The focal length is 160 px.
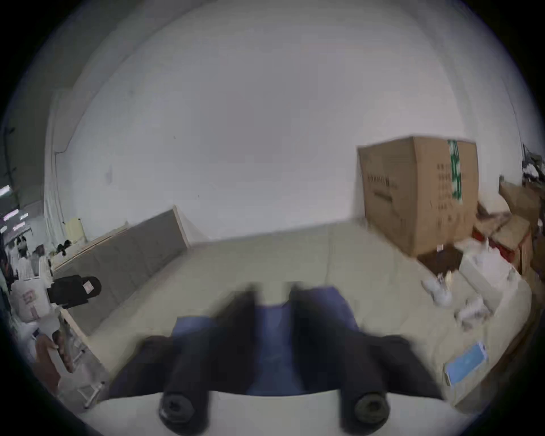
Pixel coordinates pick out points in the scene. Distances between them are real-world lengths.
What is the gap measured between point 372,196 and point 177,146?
1.522 meters

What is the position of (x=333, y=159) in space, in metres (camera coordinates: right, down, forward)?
(0.418, -0.408, 1.015)

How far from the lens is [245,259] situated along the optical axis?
896mm

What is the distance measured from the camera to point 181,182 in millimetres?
1203

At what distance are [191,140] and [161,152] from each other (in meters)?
0.346

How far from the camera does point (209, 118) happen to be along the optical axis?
101.7cm

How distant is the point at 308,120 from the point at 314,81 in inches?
12.58

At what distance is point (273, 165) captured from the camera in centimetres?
108.3

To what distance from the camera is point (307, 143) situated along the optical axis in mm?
1006

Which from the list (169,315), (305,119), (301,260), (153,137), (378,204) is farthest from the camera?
(153,137)

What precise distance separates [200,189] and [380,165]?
1261 mm

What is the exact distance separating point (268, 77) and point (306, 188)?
87.8 centimetres

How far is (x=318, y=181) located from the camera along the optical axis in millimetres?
1076

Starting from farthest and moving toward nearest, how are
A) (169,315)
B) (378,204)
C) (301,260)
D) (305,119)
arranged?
1. (305,119)
2. (378,204)
3. (301,260)
4. (169,315)

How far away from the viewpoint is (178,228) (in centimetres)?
125.8

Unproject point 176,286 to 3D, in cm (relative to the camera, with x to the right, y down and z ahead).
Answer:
(-51.7, 37.0, 72.1)

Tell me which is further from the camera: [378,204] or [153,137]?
[153,137]

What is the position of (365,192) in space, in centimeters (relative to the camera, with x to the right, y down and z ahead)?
(65.8, -18.4, 101.1)

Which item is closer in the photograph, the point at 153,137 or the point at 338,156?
the point at 338,156

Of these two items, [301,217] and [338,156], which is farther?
[301,217]

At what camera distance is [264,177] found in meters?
1.117

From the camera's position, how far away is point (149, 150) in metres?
1.146

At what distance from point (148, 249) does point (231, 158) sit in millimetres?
886
